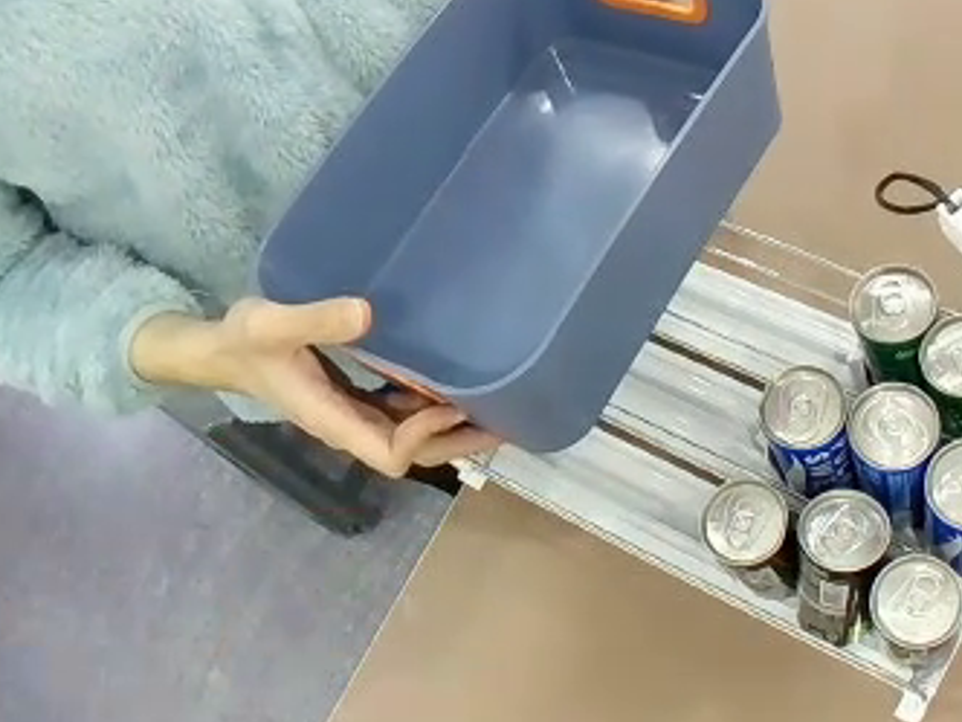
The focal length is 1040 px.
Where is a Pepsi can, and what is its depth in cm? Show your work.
Position in the image: (806, 404)
Opposite edges: (765, 436), (845, 427)
Size in the image = sqrt((845 - 765)**2 + (436 - 427)**2) = 81 px
Physical size ~ 4.6 cm
Depth = focal length * physical size / size in the image = 1040 * 4.6 / 81 = 59.1 cm
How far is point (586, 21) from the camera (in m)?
0.626
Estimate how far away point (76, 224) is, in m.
0.588
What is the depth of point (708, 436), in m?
0.741
